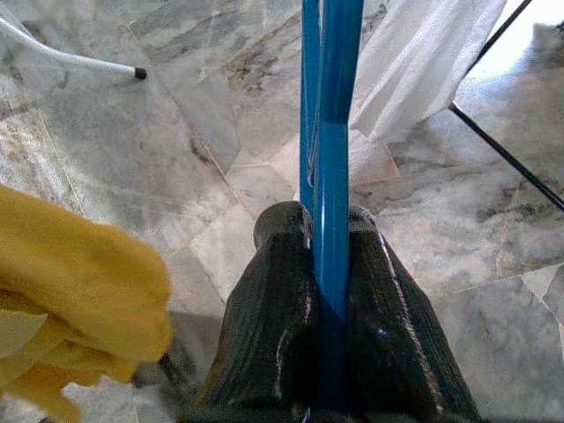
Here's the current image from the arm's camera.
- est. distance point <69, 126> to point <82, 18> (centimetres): 38.2
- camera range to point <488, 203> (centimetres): 90.8
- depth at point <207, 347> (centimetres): 68.9
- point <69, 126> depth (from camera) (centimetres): 87.3
